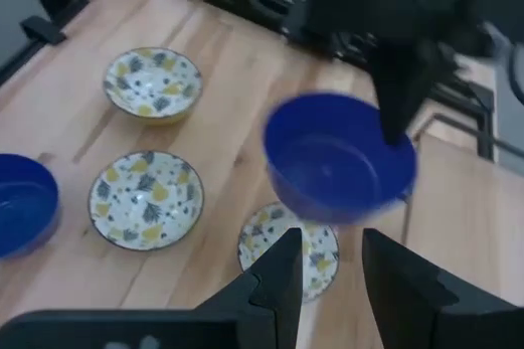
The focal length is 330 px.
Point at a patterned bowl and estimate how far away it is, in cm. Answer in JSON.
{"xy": [153, 76], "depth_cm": 47.5}
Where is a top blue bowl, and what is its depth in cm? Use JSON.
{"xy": [341, 174], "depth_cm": 26.8}
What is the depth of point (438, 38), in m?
0.212
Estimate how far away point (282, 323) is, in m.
0.064
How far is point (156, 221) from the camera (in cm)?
40.0
